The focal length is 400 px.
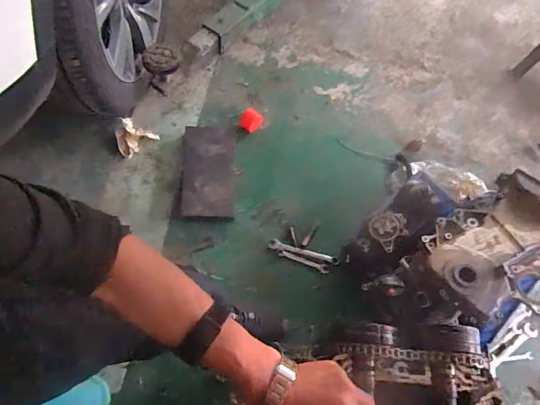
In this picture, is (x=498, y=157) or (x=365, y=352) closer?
(x=365, y=352)

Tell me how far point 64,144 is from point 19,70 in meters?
0.233

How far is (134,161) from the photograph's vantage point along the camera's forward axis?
1.232m

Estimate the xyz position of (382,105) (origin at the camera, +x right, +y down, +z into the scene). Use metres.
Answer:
(0.393, -0.340, 1.399)

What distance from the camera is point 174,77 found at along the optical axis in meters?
1.262

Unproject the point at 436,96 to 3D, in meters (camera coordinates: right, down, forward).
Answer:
(0.608, -0.387, 1.459)

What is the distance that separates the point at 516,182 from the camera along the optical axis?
1052mm

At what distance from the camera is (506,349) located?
1.062 metres

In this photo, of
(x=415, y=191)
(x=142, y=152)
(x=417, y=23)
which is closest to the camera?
(x=415, y=191)

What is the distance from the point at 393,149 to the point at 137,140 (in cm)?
83.1

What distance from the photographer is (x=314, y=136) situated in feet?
4.365

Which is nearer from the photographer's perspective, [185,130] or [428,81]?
[185,130]

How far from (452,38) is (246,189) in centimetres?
107.5

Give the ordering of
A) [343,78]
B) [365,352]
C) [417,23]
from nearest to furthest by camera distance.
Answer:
1. [365,352]
2. [343,78]
3. [417,23]

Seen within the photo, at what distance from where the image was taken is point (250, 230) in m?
1.153

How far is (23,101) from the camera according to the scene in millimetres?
1162

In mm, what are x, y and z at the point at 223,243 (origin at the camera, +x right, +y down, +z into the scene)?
(-129, 116, 1116)

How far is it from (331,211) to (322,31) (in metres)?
0.767

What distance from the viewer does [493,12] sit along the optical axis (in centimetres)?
169.7

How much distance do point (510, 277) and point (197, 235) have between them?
31.05 inches

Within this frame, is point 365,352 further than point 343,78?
No

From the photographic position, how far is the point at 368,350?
44.6 cm

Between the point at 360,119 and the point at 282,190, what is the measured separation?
38.9 centimetres
